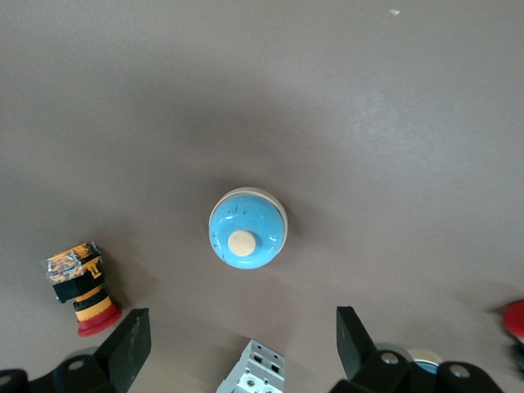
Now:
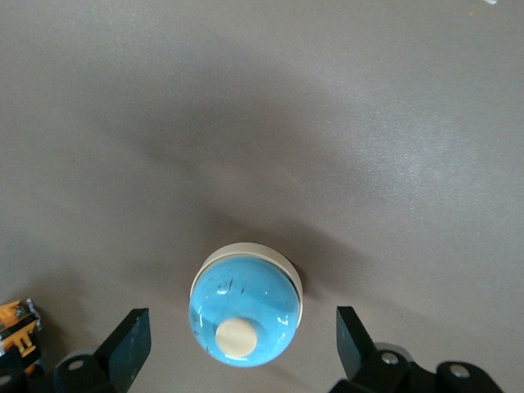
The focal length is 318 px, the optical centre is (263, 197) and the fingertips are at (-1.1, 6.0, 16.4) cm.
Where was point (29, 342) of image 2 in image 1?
[96, 270]
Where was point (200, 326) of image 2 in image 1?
[217, 239]
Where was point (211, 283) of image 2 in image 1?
[223, 211]
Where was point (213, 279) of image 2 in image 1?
[224, 208]
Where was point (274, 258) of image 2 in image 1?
[267, 195]
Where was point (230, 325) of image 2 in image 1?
[237, 234]
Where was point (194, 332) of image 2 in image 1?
[213, 245]
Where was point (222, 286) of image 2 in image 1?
[230, 211]
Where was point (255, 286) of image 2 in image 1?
[253, 211]
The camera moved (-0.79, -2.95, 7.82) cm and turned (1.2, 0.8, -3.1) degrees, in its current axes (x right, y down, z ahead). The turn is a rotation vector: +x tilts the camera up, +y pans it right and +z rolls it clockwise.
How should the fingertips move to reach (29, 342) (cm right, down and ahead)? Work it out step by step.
Match in image 1: (96, 270)
Lens distortion: small
With the camera's turn undone = (96, 270) rotated by (-1.2, -0.8, 3.1) degrees = (86, 268)
Shift in y = 268 - 342 = -74 px
Pixels from centre = 268 - 197 = 71 px
Depth = (focal length · move down - pixels from centre · move ahead) / shift = (318 · (-2.95) - 71 · 7.82) / (-74) = (-938.1 - 555.22) / (-74) = -1493.32 / (-74) = 20.2 cm
Right of the camera ≈ -15.1 cm
Down from the camera ≈ 9.3 cm
From the fingertips = (right, down, depth) - fingertips = (-15.1, 9.3, 20.2) - (-1.1, 6.0, 16.4) = (-14.0, 3.3, 3.8) cm
If I closed now, would that point be between the fingertips? no
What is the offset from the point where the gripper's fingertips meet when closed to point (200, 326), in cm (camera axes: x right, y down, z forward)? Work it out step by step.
Match in image 1: (217, 239)
Lens distortion: small
With the camera's turn undone = (217, 239) rotated by (-1.2, -0.8, 3.1) degrees = (210, 243)
Shift in y = 243 - 326 = -83 px
Pixels from centre = 243 - 197 = 46 px
Depth = (focal length · move down - pixels from centre · move ahead) / shift = (318 · (-2.95) - 46 · 7.82) / (-83) = (-938.1 - 359.72) / (-83) = -1297.82 / (-83) = 15.6 cm
Right of the camera = (x - centre x) · depth / focal length = (200 - 263) · 15.6 / 318 = -3.1 cm
Down from the camera = (y - centre y) · depth / focal length = (326 - 197) · 15.6 / 318 = 6.3 cm
From the fingertips = (right, down, depth) - fingertips = (-3.1, 6.3, 15.6) - (-1.1, 6.0, 16.4) = (-2.0, 0.3, -0.8) cm
If I closed now, would that point be between the fingertips? maybe
